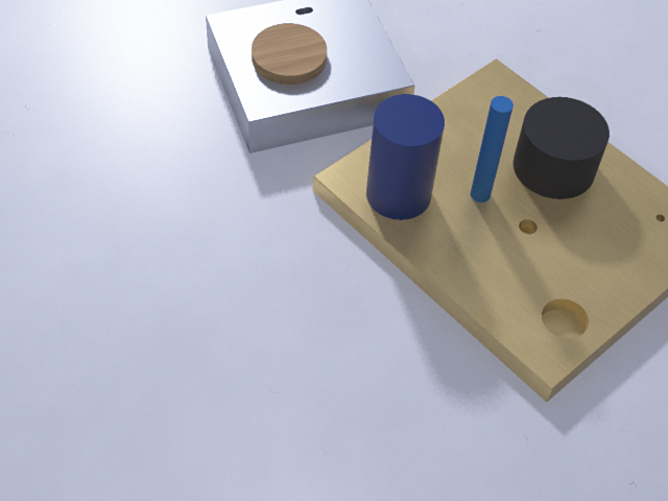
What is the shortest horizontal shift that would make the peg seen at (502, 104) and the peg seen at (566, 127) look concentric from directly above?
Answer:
1.8 in
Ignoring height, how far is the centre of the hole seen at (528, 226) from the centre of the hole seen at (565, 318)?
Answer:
2.2 in
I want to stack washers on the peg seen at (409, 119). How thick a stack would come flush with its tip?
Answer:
2.2 in
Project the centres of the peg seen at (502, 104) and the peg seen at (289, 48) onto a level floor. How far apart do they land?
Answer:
5.2 in
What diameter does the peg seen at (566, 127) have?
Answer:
1.7 in
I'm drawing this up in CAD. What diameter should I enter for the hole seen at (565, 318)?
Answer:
0.9 in
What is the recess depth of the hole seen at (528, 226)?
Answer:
0.4 in
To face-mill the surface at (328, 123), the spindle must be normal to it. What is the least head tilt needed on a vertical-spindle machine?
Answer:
90°
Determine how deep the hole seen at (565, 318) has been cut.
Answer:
0.4 in
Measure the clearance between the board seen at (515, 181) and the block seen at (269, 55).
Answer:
0.2 in
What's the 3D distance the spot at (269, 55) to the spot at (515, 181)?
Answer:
5.8 in
